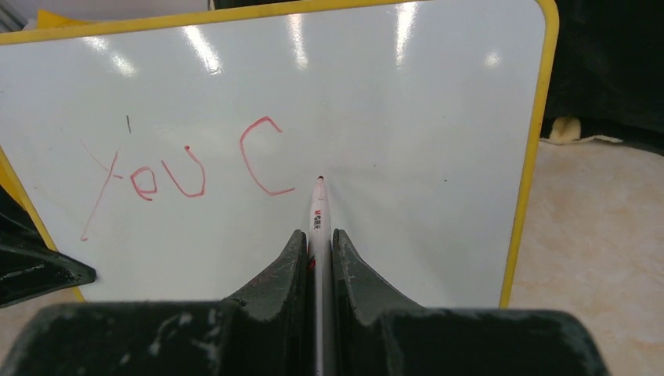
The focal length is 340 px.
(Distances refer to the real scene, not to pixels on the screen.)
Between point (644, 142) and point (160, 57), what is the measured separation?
0.472 metres

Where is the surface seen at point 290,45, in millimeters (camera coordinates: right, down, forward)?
(-23, -79, 184)

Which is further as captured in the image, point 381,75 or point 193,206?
point 193,206

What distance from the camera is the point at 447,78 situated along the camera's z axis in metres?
0.184

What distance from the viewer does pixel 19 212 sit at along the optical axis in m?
0.271

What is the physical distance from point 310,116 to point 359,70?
38 millimetres

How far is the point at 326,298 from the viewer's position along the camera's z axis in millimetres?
100

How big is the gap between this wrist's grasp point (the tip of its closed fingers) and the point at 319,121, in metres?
0.081

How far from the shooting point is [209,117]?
207mm

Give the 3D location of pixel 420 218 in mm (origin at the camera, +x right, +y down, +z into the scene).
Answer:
(58, 19, 223)

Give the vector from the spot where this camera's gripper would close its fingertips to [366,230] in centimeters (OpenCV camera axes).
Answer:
(2.7, 0.7, 8.3)

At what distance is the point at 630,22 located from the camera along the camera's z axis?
0.879 feet

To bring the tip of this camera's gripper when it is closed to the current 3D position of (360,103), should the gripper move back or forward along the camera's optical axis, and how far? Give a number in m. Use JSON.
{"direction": "forward", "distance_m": 0.046}

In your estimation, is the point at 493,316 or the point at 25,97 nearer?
the point at 493,316

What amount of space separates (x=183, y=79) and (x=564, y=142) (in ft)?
1.320

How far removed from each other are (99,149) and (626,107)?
46.5 centimetres

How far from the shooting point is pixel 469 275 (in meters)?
0.240

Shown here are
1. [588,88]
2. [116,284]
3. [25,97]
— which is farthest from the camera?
[588,88]

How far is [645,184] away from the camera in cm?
35.8

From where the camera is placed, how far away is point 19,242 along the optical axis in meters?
0.256

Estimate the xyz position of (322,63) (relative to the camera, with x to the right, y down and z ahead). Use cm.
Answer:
(-0.6, -7.0, 18.6)

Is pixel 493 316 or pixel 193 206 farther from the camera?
pixel 193 206

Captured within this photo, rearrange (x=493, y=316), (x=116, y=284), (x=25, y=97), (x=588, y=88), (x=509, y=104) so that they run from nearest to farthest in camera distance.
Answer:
(x=493, y=316)
(x=509, y=104)
(x=25, y=97)
(x=116, y=284)
(x=588, y=88)

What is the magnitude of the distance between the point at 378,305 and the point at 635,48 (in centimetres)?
35.3

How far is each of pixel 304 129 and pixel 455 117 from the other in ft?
0.288

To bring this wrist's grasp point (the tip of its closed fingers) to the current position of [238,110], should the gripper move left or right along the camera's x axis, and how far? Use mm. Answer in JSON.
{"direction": "left", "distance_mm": 53}

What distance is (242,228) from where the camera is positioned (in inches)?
9.52
